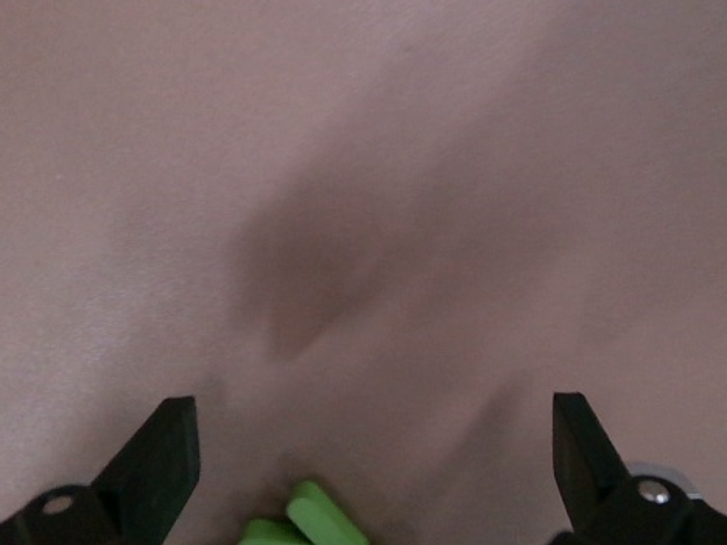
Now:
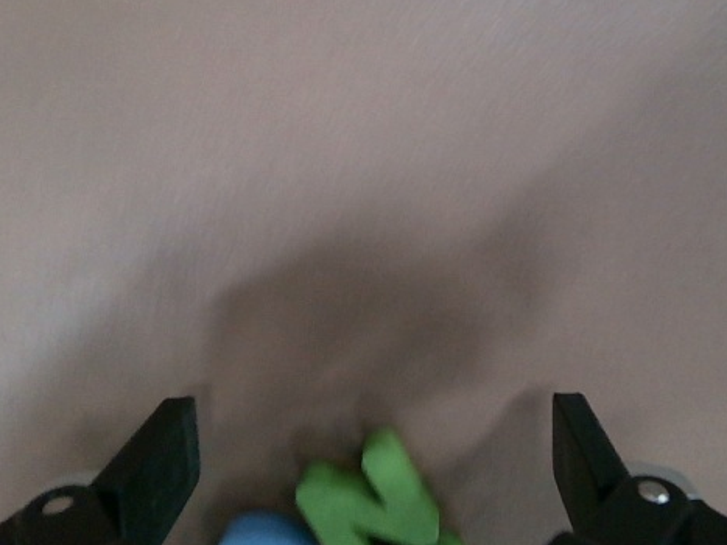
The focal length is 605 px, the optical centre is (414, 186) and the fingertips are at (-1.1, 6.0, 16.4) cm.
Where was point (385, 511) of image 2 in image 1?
out of view
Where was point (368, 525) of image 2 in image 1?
out of view
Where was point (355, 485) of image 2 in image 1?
[289, 533]
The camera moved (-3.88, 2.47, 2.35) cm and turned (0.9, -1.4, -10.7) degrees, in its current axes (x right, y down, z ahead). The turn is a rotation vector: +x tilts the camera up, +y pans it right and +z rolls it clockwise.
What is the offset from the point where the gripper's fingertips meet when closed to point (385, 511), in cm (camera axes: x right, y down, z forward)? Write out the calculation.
Match in image 1: out of view, so can't triangulate
Estimated depth ~ 15.7 cm
Right of the camera = (x - centre x) * depth / focal length = (385 - 414) * 15.7 / 605 = -0.8 cm
Down from the camera = (y - centre y) * depth / focal length = (511 - 186) * 15.7 / 605 = 8.4 cm
From the fingertips = (right, down, depth) - fingertips = (-0.8, 8.4, 15.7) - (-1.1, 6.0, 16.4) = (0.3, 2.4, -0.7) cm
Between the fingers? no
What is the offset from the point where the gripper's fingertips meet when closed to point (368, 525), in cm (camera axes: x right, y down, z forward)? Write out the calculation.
Match in image 1: out of view, so can't triangulate
Estimated depth ~ 15.8 cm
Right of the camera = (x - centre x) * depth / focal length = (368 - 414) * 15.8 / 605 = -1.2 cm
Down from the camera = (y - centre y) * depth / focal length = (525 - 186) * 15.8 / 605 = 8.9 cm
From the fingertips = (right, down, depth) - fingertips = (-1.2, 8.9, 15.8) - (-1.1, 6.0, 16.4) = (-0.1, 2.9, -0.6) cm
Between the fingers? no
